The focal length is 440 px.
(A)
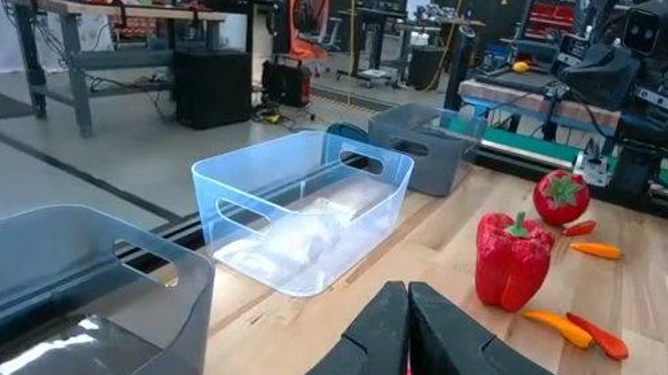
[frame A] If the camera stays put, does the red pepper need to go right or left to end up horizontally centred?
Left.

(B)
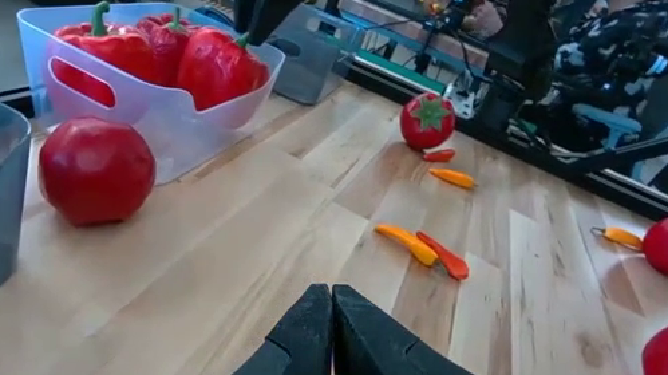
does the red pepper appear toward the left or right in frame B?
Left.

